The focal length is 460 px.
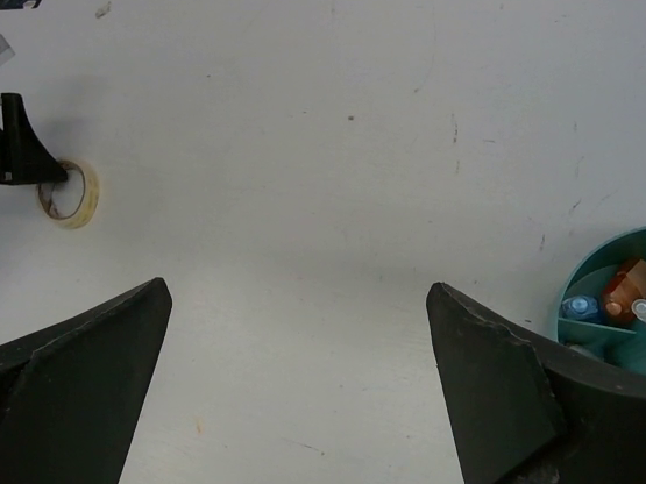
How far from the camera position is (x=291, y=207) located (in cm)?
47.2

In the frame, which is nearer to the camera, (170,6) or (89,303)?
(89,303)

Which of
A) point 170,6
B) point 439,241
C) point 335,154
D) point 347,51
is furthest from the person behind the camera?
point 170,6

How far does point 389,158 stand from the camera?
18.11 inches

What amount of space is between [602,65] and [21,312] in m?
0.675

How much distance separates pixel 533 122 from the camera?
0.431 meters

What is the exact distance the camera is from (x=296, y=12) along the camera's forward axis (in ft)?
1.870

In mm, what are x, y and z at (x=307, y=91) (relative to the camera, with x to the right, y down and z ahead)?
(-17, -172, 520)

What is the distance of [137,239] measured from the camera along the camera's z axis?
51.5cm

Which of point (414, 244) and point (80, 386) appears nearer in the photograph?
point (80, 386)

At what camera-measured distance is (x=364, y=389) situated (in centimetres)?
38.9

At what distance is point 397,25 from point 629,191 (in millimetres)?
300

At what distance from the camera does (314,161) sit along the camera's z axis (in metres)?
0.484

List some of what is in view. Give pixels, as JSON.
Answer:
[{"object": "cup", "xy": [583, 279]}]

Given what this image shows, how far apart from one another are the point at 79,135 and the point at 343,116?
0.366 m

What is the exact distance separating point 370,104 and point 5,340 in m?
0.496

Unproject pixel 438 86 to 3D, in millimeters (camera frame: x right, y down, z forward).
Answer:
(120, -162, 474)

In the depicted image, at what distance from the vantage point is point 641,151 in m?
0.394
